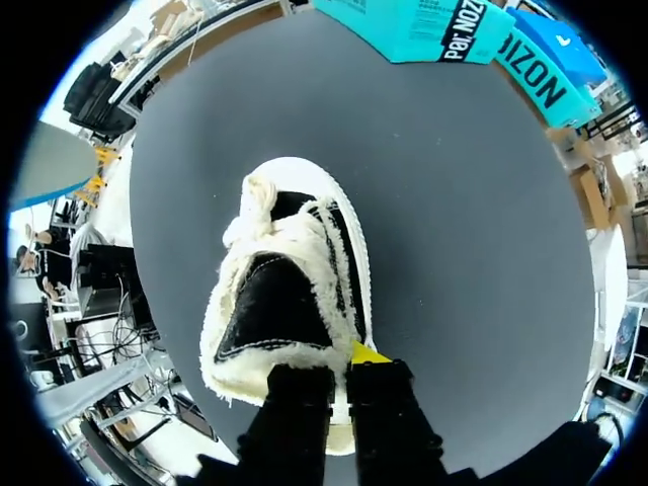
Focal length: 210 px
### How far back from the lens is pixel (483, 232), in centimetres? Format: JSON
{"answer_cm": 18.7}

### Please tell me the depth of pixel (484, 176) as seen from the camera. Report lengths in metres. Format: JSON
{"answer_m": 0.188}

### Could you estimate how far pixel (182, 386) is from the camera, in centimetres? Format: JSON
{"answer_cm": 68.6}

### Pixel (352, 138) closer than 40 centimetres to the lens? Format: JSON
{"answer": true}

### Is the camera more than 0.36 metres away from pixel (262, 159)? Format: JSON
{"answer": false}

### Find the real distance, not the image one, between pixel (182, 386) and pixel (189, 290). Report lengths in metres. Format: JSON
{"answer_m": 0.950}

